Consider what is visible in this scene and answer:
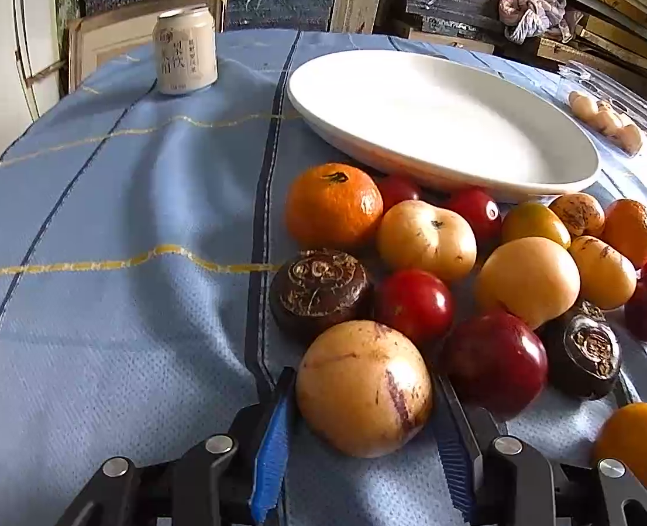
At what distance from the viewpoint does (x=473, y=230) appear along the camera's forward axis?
16.5 centimetres

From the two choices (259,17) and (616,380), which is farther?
(259,17)

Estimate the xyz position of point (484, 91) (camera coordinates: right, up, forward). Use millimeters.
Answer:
(167, 189, 328)

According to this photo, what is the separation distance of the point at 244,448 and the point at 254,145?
0.213 meters

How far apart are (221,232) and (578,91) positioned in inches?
21.35

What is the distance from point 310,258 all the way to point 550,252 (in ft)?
0.318

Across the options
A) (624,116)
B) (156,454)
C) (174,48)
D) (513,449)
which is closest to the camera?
(513,449)

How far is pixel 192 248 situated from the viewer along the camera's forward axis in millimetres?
173

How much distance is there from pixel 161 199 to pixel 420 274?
15.9 centimetres

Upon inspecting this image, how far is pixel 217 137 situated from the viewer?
255mm

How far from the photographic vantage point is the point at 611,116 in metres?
0.347

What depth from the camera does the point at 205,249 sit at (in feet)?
0.569

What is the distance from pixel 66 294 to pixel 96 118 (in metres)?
0.247

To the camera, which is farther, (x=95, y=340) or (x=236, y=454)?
(x=95, y=340)

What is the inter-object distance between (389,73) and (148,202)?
0.268 metres

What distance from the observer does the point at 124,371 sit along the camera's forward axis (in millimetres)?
127

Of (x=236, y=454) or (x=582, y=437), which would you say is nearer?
(x=236, y=454)

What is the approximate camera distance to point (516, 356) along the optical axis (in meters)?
0.101

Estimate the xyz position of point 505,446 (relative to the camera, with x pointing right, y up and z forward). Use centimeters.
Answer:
(4.2, -4.3, 6.8)

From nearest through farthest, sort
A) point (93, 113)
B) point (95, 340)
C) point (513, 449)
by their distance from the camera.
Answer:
point (513, 449) < point (95, 340) < point (93, 113)

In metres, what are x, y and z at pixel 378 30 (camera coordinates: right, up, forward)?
(0.194, 0.943, 1.220)

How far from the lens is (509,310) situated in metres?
0.124

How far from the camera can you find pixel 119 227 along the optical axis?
0.186m
